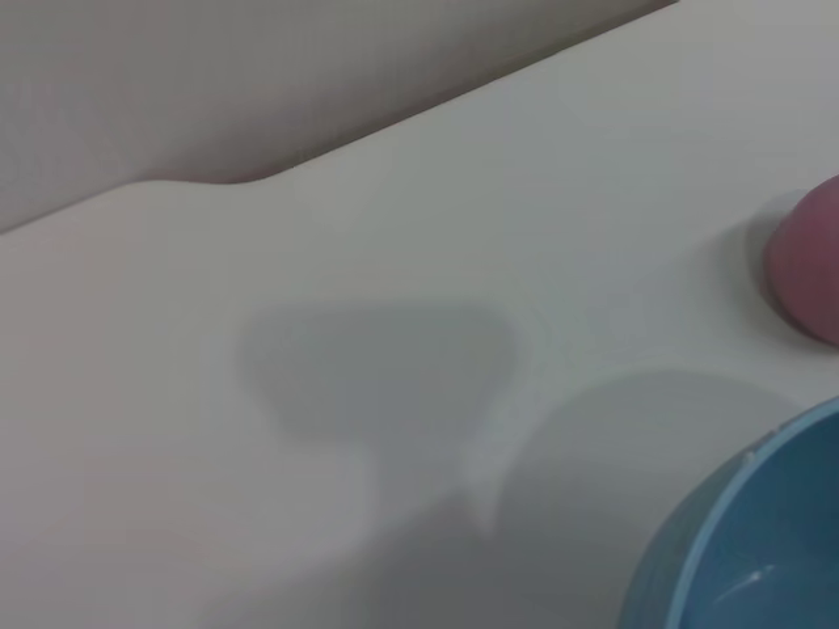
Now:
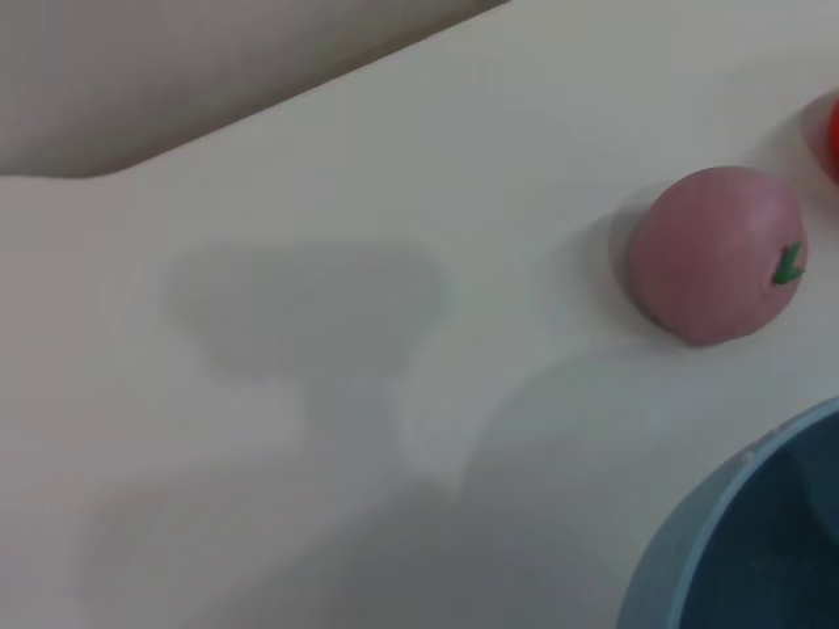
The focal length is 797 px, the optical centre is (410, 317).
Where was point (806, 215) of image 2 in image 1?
out of view
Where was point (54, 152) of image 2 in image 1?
[207, 155]
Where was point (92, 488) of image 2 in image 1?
[238, 463]
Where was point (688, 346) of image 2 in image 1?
[831, 352]
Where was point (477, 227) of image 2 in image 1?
[609, 229]
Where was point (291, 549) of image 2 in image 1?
[427, 533]
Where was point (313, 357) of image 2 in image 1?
[448, 349]
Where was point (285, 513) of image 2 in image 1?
[420, 497]
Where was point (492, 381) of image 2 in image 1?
[626, 380]
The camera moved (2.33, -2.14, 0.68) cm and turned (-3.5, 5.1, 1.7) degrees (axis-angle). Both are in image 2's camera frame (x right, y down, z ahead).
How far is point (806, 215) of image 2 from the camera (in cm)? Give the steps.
In image 1: out of view, so can't triangulate
Estimated depth ≈ 33.9 cm
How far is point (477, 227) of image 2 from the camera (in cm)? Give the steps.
In image 1: (609, 229)
Lens distortion: small
Corrected for the turn = (609, 229) rotated by (3.5, -5.1, -1.7) degrees = (533, 177)
Shift in x = 533 − 477 = 56 px
Pixels from centre = 533 − 410 = 123 px
Depth = (focal length × move right − pixels from centre × move ahead) / shift = (797 × 2.33 − 123 × 0.68) / 56 = (1857.01 − 83.64) / 56 = 1773.37 / 56 = 31.7 cm
